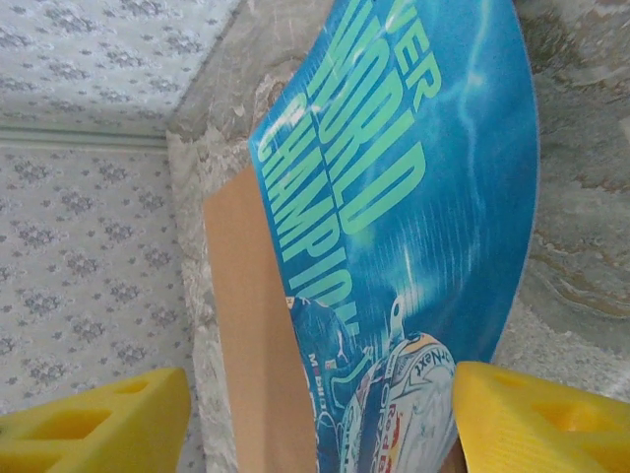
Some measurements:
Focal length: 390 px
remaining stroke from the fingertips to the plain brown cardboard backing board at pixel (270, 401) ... 25.7 cm
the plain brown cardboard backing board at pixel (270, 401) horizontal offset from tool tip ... 5.4 cm to the left
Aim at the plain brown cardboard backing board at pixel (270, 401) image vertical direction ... down
